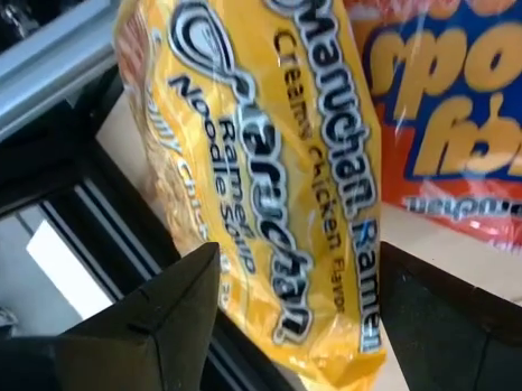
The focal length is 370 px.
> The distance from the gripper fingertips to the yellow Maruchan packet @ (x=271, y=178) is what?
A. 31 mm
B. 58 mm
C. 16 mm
A
